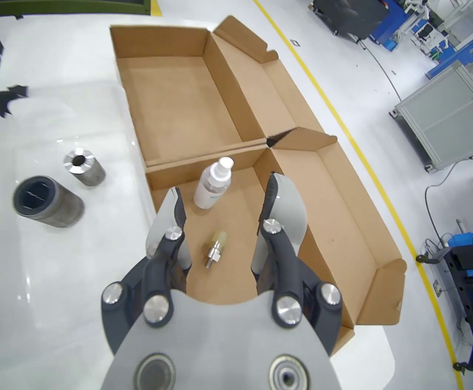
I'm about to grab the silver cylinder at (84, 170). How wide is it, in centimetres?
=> 3.8 centimetres
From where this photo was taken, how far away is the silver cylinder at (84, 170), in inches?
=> 9.2 inches
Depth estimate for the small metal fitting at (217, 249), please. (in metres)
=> 0.279 metres
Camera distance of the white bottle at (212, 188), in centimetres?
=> 22.8 centimetres
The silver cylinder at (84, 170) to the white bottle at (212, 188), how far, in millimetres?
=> 177 millimetres
